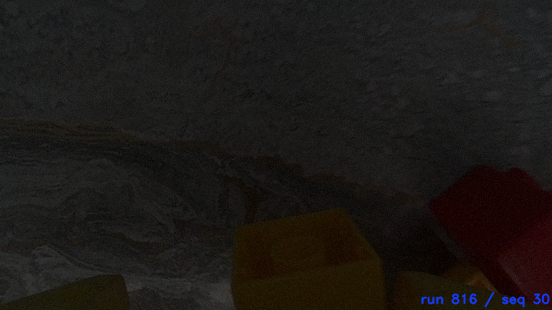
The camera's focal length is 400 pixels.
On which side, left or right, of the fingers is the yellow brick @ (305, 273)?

Right.

